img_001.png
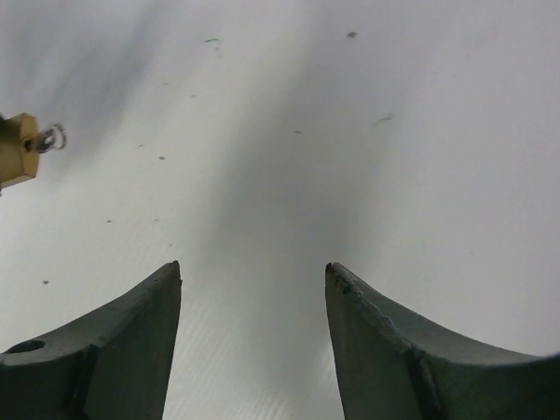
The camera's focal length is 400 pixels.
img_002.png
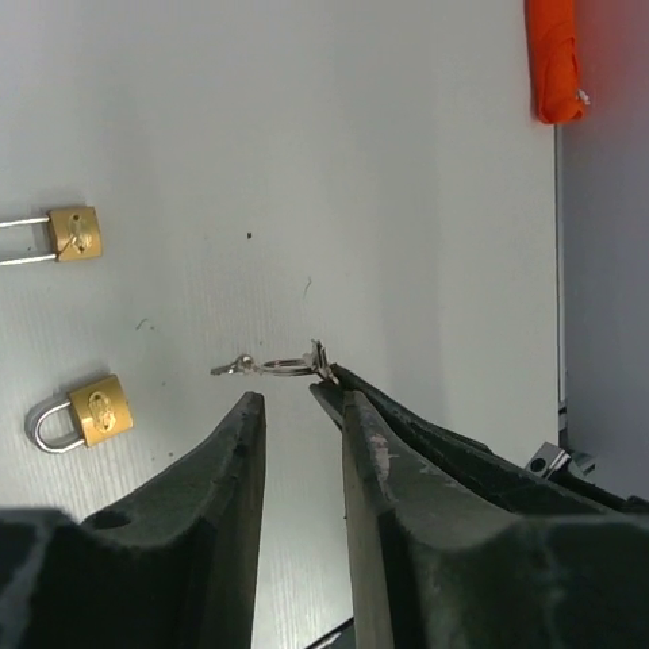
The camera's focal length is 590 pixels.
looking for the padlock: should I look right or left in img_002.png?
Left.

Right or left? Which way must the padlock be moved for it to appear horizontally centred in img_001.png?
Right.

